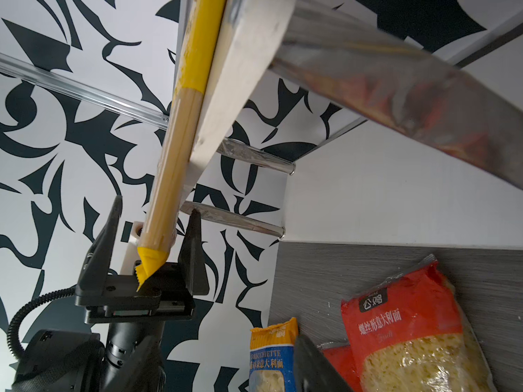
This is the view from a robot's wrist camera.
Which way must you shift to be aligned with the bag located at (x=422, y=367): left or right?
right
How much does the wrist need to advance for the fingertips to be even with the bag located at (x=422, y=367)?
98 millimeters
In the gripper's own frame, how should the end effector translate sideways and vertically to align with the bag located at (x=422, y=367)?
right: 223 millimeters, down: 178 millimeters
